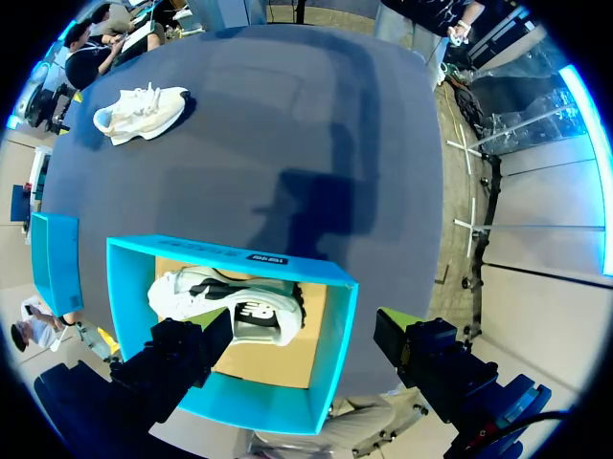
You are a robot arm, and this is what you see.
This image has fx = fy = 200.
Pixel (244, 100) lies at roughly 34.6 cm from the camera.
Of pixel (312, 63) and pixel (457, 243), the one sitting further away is pixel (457, 243).
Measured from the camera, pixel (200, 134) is 34.3 cm away.
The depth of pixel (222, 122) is 34.5 cm.
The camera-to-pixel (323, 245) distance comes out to 35.7 cm.
